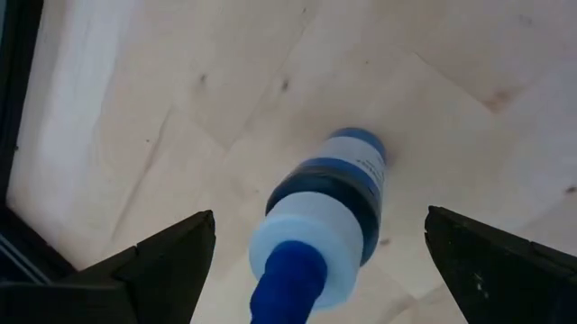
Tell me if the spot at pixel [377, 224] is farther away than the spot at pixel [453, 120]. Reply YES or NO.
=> NO.
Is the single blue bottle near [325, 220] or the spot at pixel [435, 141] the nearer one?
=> single blue bottle near [325, 220]
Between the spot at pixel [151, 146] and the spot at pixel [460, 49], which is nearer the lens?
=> spot at pixel [460, 49]
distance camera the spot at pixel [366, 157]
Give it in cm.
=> 12.2
